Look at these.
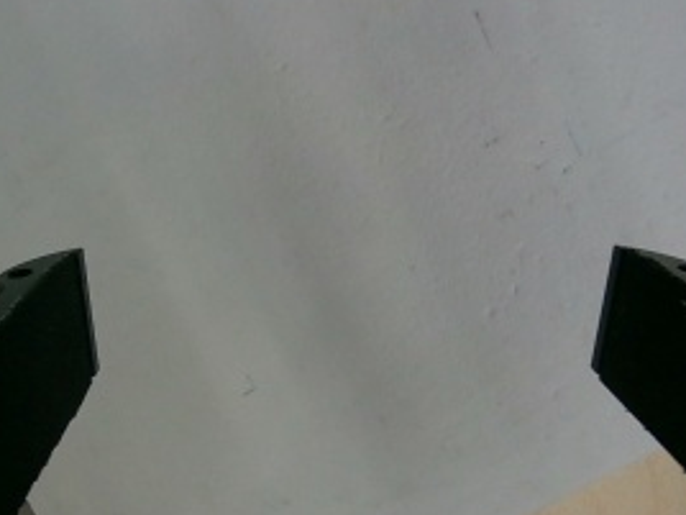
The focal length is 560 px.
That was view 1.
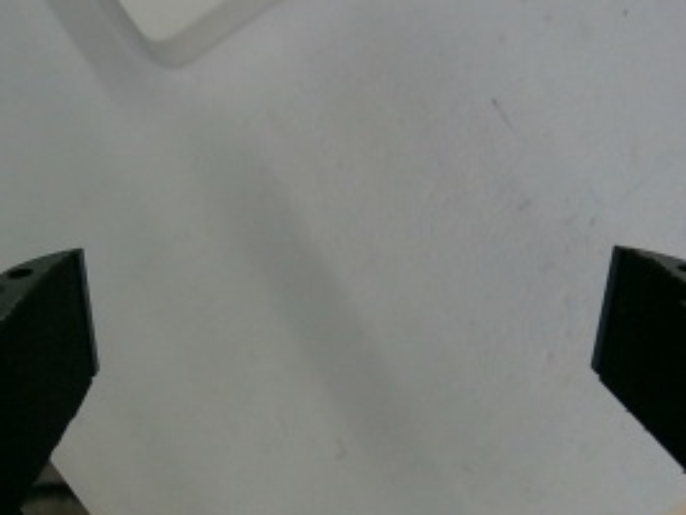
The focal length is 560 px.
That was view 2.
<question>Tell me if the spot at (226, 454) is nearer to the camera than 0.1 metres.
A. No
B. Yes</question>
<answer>A</answer>
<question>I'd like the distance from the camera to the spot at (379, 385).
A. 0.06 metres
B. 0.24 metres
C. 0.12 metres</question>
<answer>B</answer>
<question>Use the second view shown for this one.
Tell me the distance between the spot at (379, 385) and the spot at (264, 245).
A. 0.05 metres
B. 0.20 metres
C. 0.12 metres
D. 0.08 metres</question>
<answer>D</answer>
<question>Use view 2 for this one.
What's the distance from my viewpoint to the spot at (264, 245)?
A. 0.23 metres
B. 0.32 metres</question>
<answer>A</answer>
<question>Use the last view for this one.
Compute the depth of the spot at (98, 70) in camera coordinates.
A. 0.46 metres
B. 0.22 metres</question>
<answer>B</answer>
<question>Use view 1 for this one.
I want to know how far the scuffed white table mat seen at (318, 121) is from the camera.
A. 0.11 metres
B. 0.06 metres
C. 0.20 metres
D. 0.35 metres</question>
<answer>C</answer>
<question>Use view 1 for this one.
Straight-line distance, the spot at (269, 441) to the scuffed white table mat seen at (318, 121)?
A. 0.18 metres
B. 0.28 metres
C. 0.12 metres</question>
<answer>C</answer>
